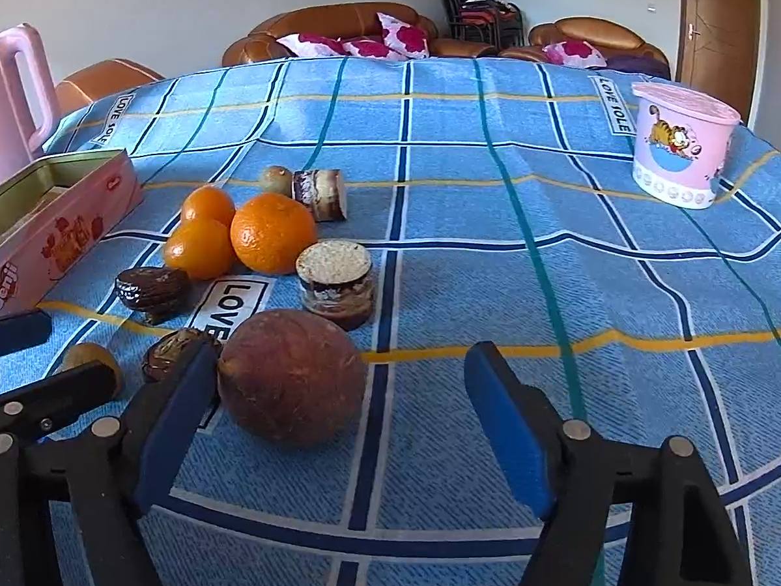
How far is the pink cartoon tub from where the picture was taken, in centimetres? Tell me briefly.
23.1 cm from the camera.

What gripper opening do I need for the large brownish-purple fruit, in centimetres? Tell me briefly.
Somewhere near 4.5 cm.

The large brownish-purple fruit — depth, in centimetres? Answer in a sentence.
Its depth is about 10.9 cm.

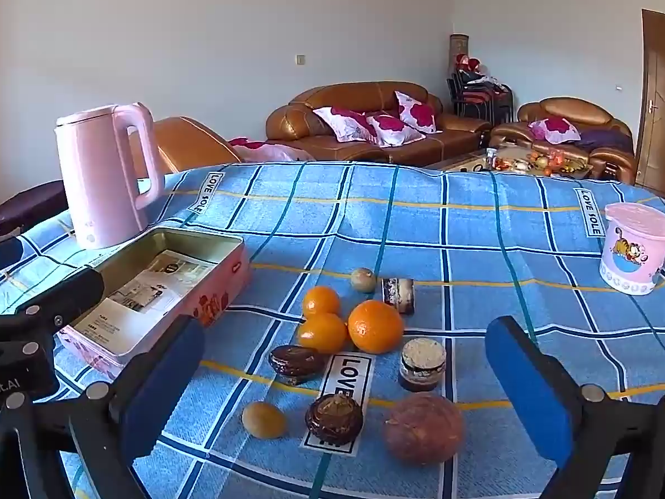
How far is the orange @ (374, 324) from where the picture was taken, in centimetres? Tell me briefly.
25.8 cm from the camera.

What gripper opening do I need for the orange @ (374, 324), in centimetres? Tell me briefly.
Somewhere near 4.4 cm.

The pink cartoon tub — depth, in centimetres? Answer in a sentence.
Its depth is about 27.9 cm.

